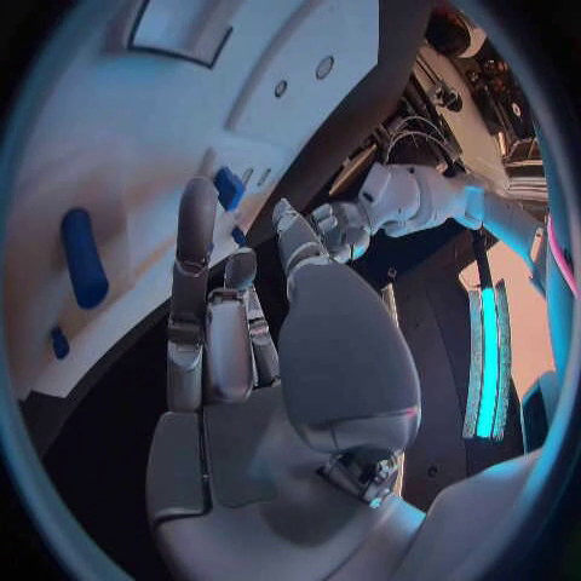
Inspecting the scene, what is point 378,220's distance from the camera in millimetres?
217

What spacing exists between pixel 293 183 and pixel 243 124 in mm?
241

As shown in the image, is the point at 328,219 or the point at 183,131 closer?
the point at 183,131

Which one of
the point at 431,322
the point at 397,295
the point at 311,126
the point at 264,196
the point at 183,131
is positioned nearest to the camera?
the point at 183,131

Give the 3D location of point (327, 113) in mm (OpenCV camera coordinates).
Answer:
(55, -188, 164)

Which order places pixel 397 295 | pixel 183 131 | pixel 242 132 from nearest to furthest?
1. pixel 183 131
2. pixel 242 132
3. pixel 397 295

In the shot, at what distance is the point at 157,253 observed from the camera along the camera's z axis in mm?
134

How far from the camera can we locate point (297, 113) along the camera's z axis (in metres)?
0.127

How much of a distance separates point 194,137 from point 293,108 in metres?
0.095

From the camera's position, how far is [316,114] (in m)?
0.150

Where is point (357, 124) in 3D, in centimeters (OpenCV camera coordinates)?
(15.6, -28.9, 26.4)

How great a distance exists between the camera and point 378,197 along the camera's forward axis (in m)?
0.194

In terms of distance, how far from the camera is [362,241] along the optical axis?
214 mm

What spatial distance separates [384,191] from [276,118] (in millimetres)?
171

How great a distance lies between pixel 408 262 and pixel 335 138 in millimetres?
2866

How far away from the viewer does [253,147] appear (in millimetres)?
131

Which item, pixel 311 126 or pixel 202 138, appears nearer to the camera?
pixel 202 138

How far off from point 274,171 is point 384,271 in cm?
306.2

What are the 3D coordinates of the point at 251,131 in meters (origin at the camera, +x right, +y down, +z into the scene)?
(-0.028, -0.103, 0.107)

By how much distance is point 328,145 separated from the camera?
0.269 m

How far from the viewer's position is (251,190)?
0.193 metres

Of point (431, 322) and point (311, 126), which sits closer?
point (311, 126)

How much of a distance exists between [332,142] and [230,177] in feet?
0.855
